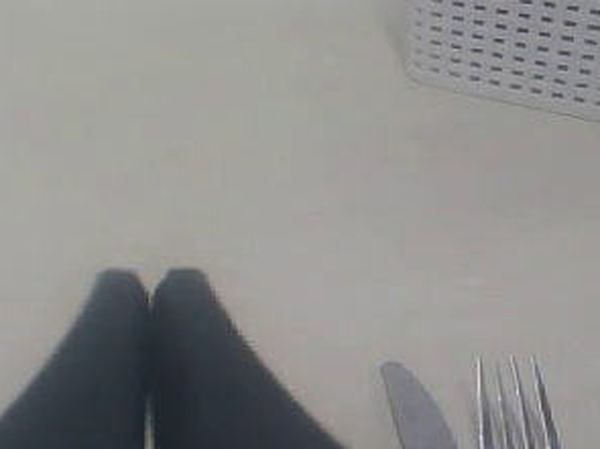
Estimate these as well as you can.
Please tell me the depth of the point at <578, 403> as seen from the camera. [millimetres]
roughly 362 millimetres
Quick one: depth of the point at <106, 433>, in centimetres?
roughly 8.0 centimetres
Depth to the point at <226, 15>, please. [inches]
roughly 22.2 inches
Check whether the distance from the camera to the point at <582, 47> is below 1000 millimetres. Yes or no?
yes
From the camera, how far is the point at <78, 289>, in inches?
roughly 15.1 inches
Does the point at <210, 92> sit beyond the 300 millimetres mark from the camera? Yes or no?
yes
